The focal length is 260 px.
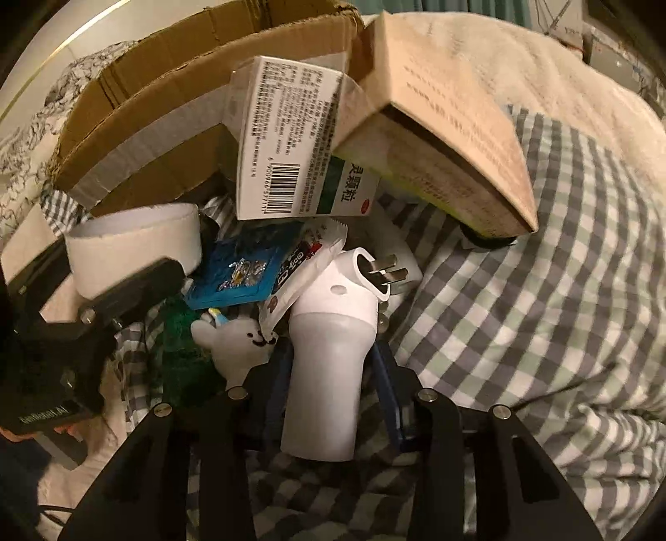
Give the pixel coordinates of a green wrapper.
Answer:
(183, 333)

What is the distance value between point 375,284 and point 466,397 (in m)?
0.070

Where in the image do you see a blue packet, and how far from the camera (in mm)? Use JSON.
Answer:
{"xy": [237, 275], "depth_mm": 152}

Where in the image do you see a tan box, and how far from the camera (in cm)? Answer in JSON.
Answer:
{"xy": [441, 137], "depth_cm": 5.9}

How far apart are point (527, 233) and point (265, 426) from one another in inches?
5.75

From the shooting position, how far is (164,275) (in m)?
0.099

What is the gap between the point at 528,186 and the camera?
0.095m

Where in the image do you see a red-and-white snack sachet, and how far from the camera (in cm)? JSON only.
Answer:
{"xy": [304, 266], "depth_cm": 12.1}

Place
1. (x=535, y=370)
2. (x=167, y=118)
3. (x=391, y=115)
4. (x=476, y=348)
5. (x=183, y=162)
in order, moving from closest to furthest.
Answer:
(x=391, y=115)
(x=535, y=370)
(x=476, y=348)
(x=167, y=118)
(x=183, y=162)

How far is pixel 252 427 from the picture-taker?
0.215ft

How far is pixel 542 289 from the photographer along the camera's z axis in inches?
3.64

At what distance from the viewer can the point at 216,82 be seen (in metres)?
0.117

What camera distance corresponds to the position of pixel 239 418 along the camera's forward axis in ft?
0.222

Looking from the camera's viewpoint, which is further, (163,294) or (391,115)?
(163,294)

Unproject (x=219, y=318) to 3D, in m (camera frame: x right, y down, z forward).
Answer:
(-0.070, 0.024, 0.145)

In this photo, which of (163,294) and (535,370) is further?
(163,294)

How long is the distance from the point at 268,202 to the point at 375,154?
0.185 feet

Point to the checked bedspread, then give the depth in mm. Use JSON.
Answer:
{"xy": [541, 291], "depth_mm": 92}

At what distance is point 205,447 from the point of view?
0.169 feet

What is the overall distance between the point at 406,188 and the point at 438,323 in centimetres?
6.3

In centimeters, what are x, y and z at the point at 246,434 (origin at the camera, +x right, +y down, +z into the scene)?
(-2.5, 4.6, 6.3)

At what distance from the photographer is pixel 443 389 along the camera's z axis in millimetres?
93
